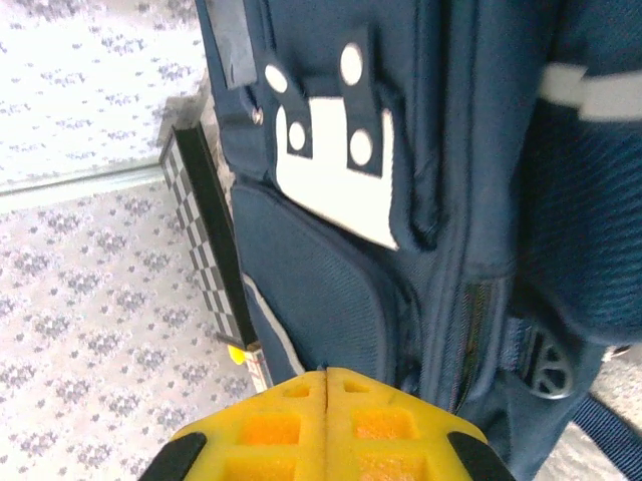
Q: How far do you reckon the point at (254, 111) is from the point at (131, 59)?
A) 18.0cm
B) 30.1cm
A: B)
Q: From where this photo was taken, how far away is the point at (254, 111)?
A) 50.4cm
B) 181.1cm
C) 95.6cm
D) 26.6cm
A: D)
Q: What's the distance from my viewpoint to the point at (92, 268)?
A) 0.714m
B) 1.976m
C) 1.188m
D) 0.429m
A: A)
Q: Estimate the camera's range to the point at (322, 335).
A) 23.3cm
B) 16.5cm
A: A)
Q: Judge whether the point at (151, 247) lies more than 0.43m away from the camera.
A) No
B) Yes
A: B)
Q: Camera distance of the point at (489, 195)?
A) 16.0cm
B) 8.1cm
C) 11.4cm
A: C)
